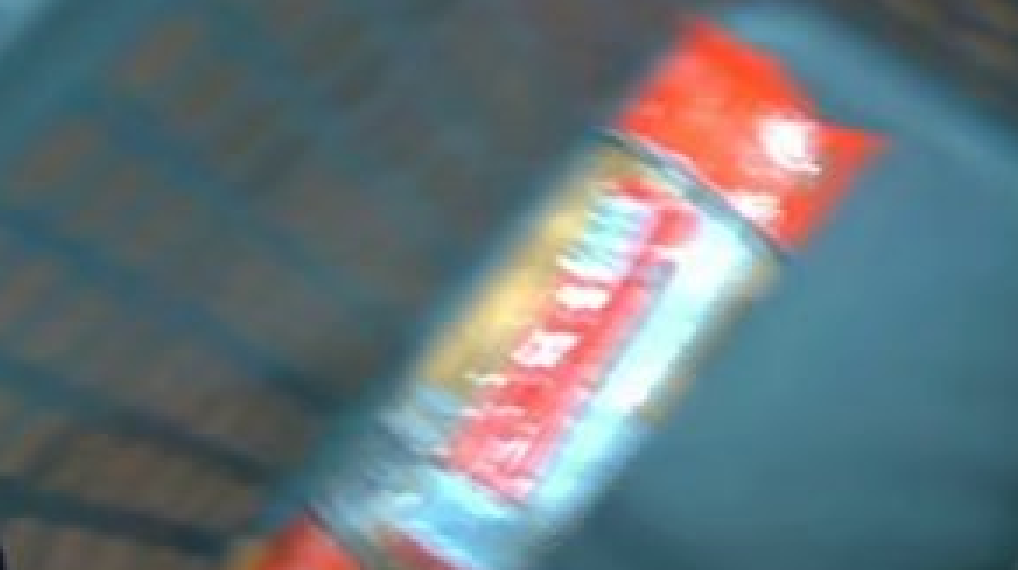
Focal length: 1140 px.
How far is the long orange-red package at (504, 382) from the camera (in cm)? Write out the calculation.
True size: about 8.7 cm
Opposite edges: (443, 328), (614, 477)
Size in the image = sqrt((614 - 443)^2 + (477 - 328)^2) = 227 px
Distance from the camera = focal length * true size / size in the image = 1140 * 8.7 / 227 = 43.7 cm
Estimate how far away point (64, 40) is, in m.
0.266
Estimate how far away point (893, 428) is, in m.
0.419
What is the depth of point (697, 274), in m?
0.443
